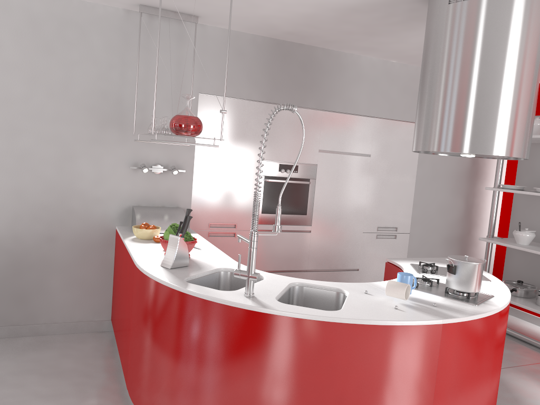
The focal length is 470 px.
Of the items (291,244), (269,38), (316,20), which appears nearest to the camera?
(316,20)

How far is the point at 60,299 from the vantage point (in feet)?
12.2

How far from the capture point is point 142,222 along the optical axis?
362cm

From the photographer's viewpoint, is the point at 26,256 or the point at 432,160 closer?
the point at 26,256

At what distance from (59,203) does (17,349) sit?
1108 mm

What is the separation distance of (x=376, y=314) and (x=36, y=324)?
2835 mm

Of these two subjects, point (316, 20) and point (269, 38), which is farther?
point (269, 38)

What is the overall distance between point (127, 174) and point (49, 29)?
47.6 inches

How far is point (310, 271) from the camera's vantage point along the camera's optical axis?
4.61m

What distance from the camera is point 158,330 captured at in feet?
7.85

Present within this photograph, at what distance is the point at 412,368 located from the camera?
2081mm

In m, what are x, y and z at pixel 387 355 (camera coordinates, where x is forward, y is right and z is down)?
(2.05, 0.51, 0.67)

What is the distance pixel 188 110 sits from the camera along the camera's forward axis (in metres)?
2.99

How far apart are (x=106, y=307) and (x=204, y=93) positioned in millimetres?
1974

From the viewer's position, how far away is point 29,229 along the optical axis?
3.58 meters

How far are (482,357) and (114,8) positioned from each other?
11.3 ft

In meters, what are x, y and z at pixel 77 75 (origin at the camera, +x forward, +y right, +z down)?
(3.58, -1.47, -0.97)

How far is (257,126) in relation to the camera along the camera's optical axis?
4197mm

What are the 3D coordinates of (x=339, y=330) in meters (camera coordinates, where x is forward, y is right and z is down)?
(2.01, 0.30, 0.55)

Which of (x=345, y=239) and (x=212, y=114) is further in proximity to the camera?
(x=345, y=239)

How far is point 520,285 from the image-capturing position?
455cm

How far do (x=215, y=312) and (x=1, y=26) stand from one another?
2715mm

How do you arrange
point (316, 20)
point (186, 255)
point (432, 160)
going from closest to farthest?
point (186, 255), point (316, 20), point (432, 160)
